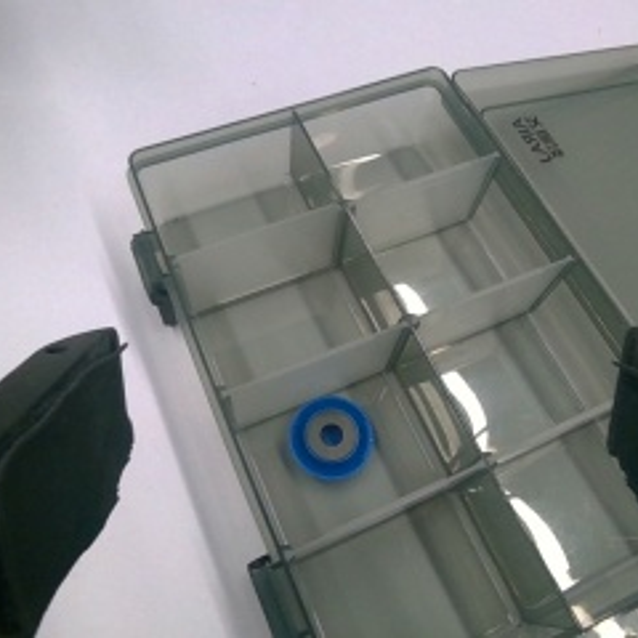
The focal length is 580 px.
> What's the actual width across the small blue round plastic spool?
approximately 2.8 centimetres
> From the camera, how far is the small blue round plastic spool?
approximately 20.0 centimetres
